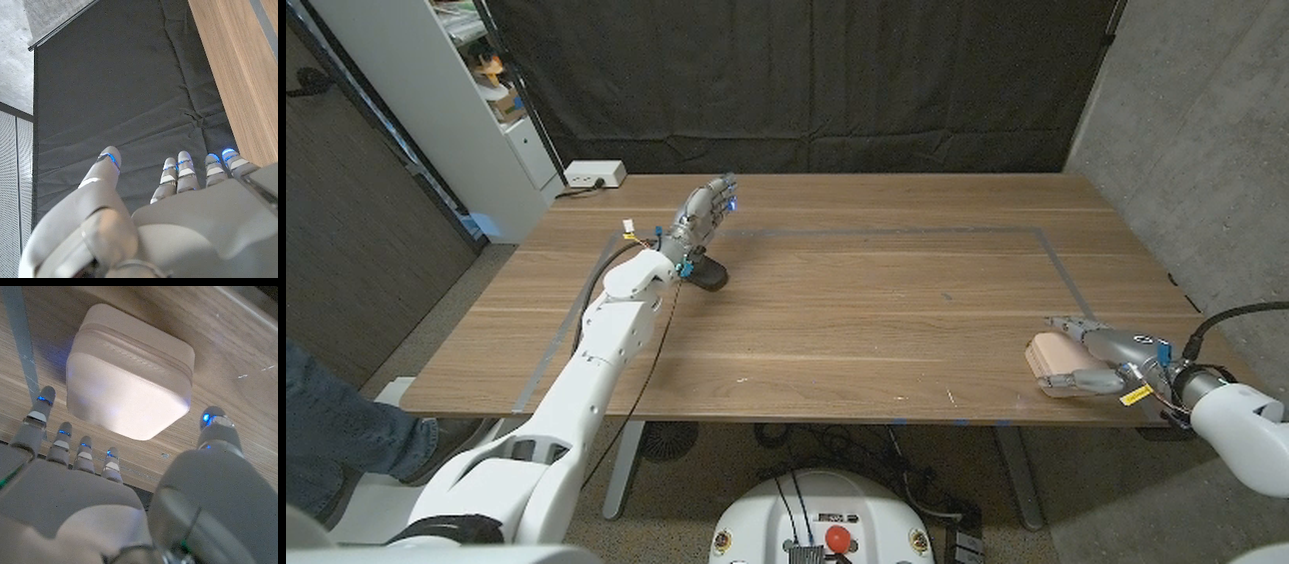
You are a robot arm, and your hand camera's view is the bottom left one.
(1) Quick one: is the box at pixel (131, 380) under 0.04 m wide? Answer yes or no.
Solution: No.
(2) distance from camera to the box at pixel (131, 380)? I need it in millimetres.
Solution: 116 mm, roughly.
